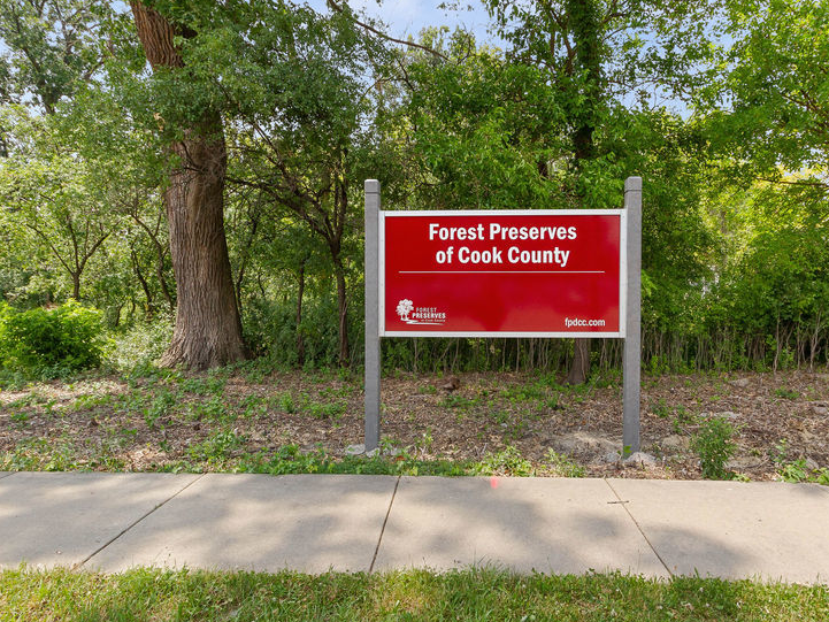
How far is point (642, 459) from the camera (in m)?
4.453
